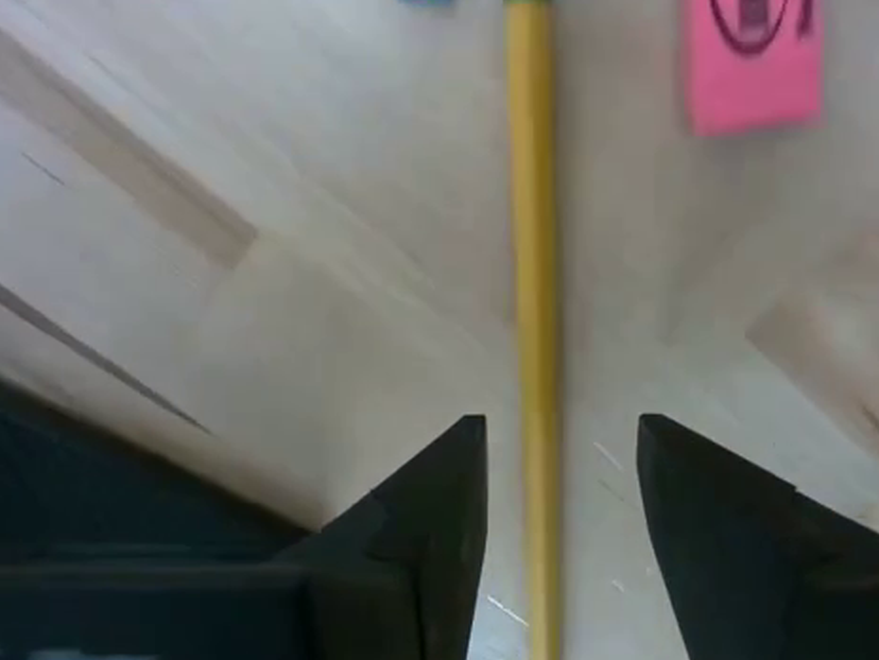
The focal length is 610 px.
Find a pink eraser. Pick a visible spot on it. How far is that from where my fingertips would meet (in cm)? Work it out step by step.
Where the fingertips would meet: pixel (564, 442), depth ≈ 11.0 cm
Pink eraser: pixel (753, 59), depth ≈ 9.2 cm
Forward = object depth − fingertip depth = 9.2 − 11.0 = -1.8 cm
Right of the fingertips ≈ 2.7 cm
Down from the fingertips ≈ -6.1 cm
Straight-line distance = √(forward² + right² + down²) = √((-1.8)² + 2.7² + (-6.1)²) = 6.9 cm
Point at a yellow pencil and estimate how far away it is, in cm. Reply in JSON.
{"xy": [532, 273], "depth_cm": 10.7}
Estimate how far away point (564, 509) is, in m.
0.127
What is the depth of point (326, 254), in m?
0.111
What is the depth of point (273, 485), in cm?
12.9
